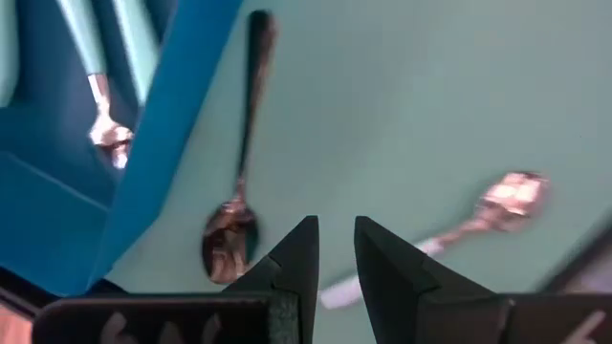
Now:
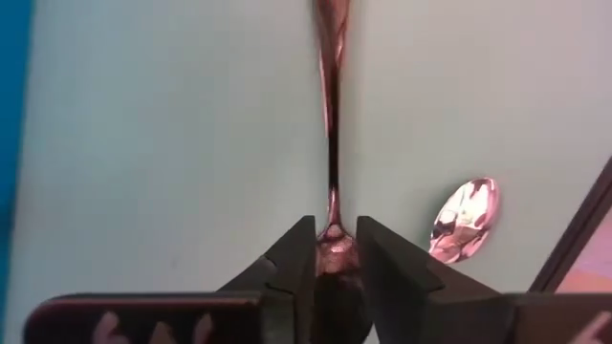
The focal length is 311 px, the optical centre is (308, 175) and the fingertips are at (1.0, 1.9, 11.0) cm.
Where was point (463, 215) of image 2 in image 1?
[507, 199]
